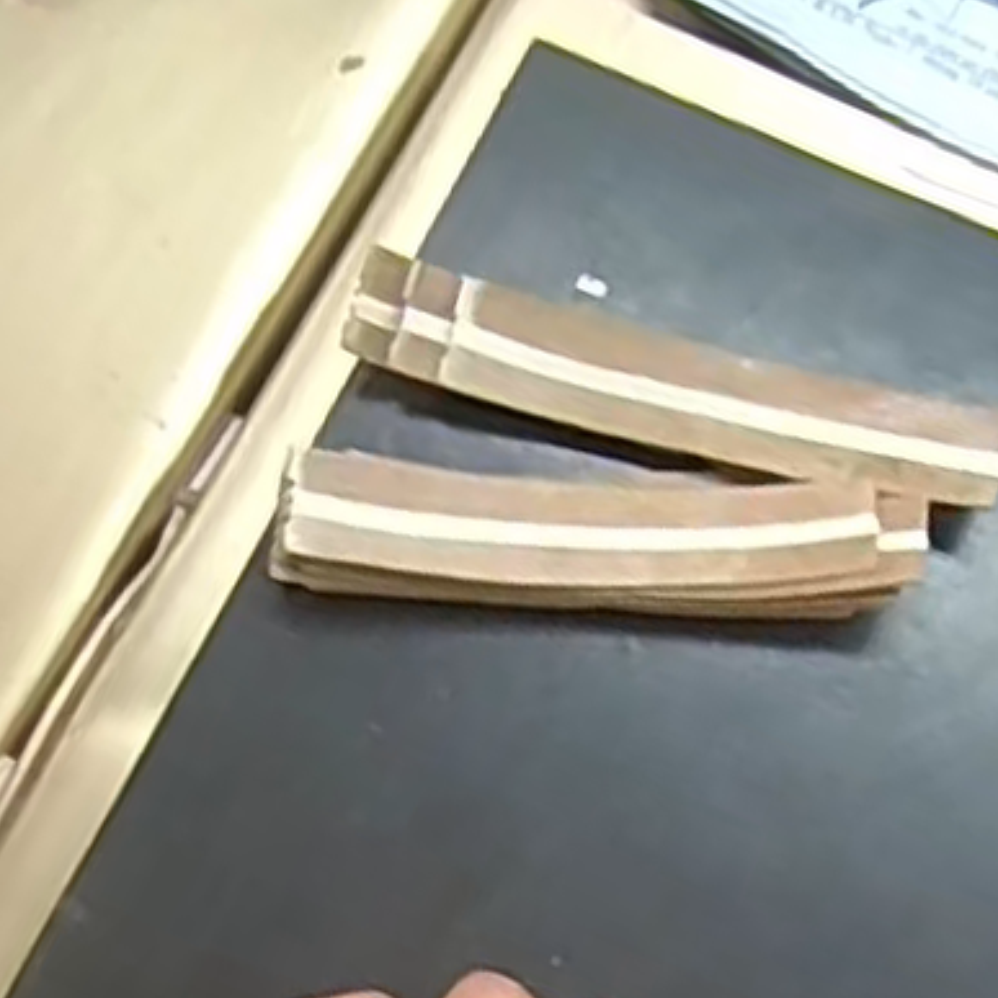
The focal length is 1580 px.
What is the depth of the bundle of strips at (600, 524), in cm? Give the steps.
Opposite edges: (273, 520), (923, 563)
Actual size ≈ 13.8 cm
Size in the image = √((923 - 273)² + (563 - 520)²) = 651 px
Distance = focal length × actual size / size in the image = 1580 × 13.8 / 651 = 33.5 cm
